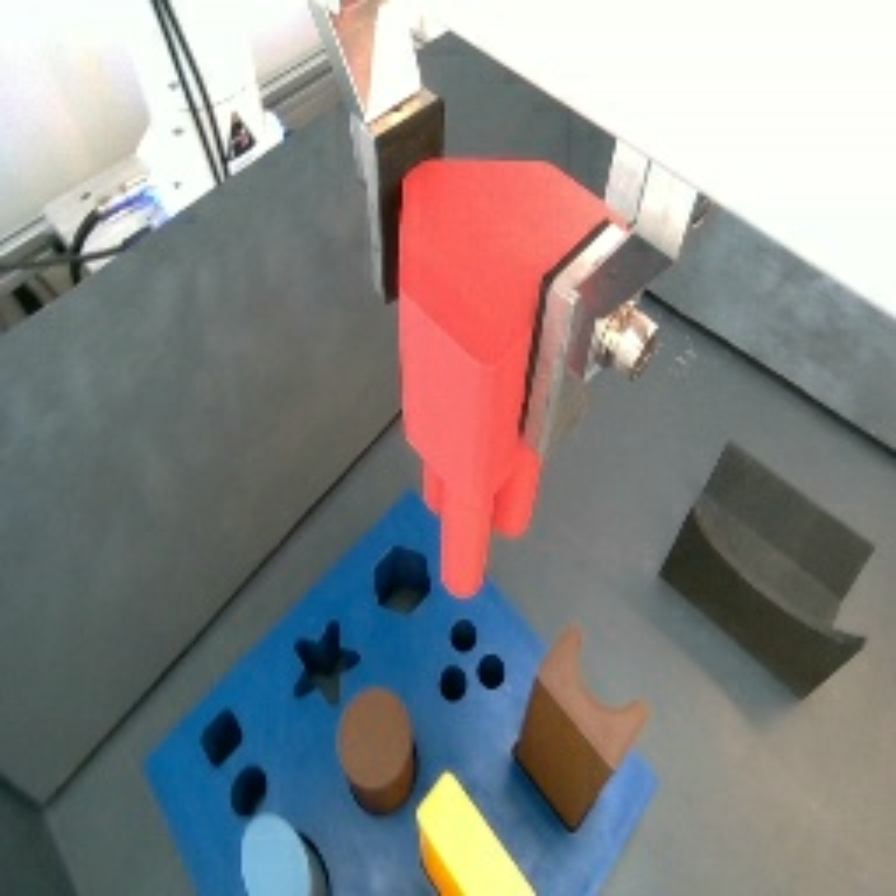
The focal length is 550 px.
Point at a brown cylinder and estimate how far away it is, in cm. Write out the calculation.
Location: (379, 754)
Edges: (345, 762), (411, 740)
Size in the image = √((411 − 345)² + (762 − 740)²) = 70 px
Physical size ≈ 3.7 cm
Depth = focal length × physical size / size in the image = 550 × 3.7 / 70 = 29.1 cm
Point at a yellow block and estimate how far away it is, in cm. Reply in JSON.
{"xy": [460, 852], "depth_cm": 22.7}
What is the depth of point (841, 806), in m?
0.37
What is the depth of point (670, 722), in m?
0.40
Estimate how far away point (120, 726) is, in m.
0.40
